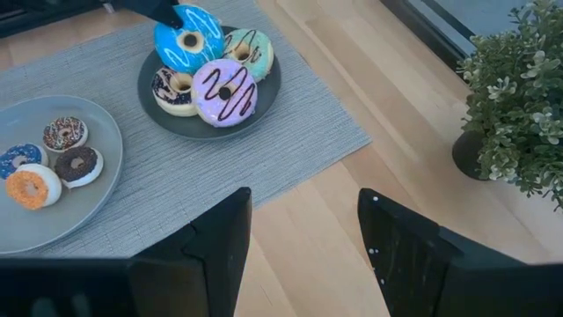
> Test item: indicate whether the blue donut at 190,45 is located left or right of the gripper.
Left.
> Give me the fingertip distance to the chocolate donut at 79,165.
About 13.1 inches from the chocolate donut at 79,165.
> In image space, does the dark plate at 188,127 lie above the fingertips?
Yes.
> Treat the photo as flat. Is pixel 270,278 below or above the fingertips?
In the photo, pixel 270,278 is below the fingertips.
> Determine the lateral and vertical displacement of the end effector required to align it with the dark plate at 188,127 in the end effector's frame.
To line the gripper up with the dark plate at 188,127 in its own frame, it should move 5.2 inches left and 1.5 inches down.
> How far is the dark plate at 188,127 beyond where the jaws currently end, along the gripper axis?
Close to 10.3 inches.
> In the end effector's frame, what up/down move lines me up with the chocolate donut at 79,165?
The gripper should go 2.8 inches down.
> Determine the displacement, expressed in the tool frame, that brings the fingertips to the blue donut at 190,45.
Go 4.9 inches left, 2.4 inches up and 11.3 inches forward.
